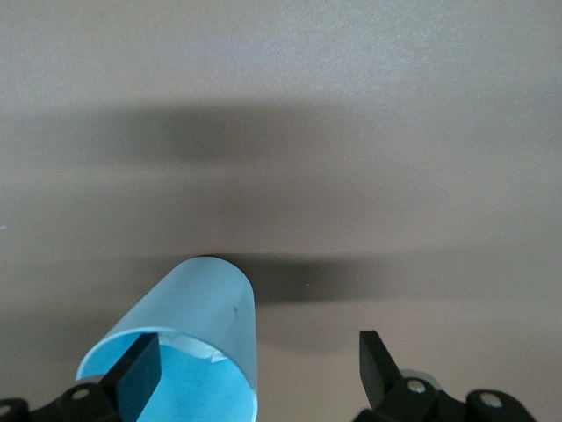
Operator: Camera-to-spot at pixel (486, 125) range?
[A] 8.9 cm
[B] 18.3 cm
[C] 37.7 cm
[D] 4.3 cm
Robot: B
Operator: Depth to the spot at pixel (348, 254), please.
[A] 43.4 cm
[B] 21.1 cm
Robot: B
Operator: I want to know how far the spot at pixel (61, 361) is from the camera.
[A] 24.5 cm
[B] 16.8 cm
[C] 7.9 cm
[D] 11.5 cm
Robot: A
Operator: Measure how far the spot at pixel (486, 125) and the spot at pixel (61, 361) are from each other.
[A] 56.9 cm
[B] 32.0 cm
[C] 18.0 cm
[D] 101.1 cm
Robot: B
